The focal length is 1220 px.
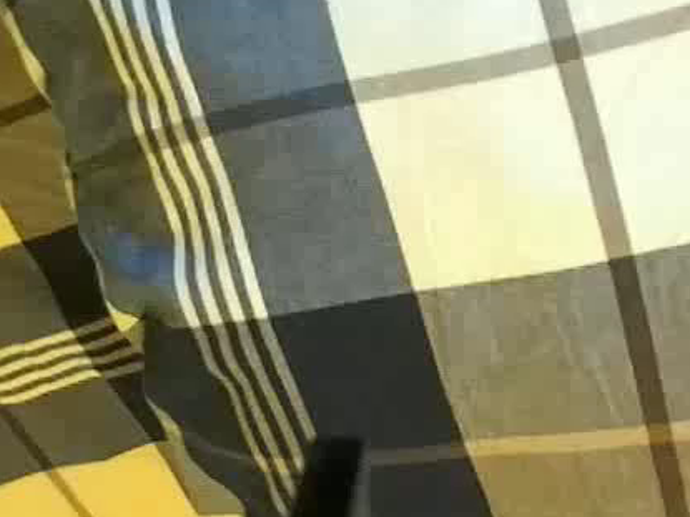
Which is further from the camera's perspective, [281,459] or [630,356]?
[281,459]

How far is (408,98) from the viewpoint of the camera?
0.440 meters

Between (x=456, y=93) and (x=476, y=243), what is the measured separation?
2.14 inches

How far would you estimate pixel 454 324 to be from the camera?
45.9 cm

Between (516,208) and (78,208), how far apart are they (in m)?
0.200

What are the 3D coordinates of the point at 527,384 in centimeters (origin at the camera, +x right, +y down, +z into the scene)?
(7.1, 4.9, 46.3)

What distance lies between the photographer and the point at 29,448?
0.811m

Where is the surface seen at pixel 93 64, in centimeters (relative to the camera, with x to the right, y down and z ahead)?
(-9.7, -7.6, 50.0)

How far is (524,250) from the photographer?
441 millimetres

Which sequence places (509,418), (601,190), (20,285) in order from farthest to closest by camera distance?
(20,285) → (509,418) → (601,190)

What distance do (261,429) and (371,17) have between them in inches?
7.06

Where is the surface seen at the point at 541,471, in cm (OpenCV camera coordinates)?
(8.0, 8.7, 48.7)

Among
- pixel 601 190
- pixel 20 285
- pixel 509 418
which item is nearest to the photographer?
pixel 601 190

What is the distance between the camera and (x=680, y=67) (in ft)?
1.359

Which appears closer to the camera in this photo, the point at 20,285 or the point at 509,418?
the point at 509,418

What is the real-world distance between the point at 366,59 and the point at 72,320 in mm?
378

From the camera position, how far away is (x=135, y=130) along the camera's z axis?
492mm

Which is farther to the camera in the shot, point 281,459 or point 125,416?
point 125,416

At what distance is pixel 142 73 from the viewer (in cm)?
48.0

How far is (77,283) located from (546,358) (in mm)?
375

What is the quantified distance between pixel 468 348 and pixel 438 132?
0.083m

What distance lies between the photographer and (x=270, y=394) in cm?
50.0

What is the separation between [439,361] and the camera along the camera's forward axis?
1.536ft
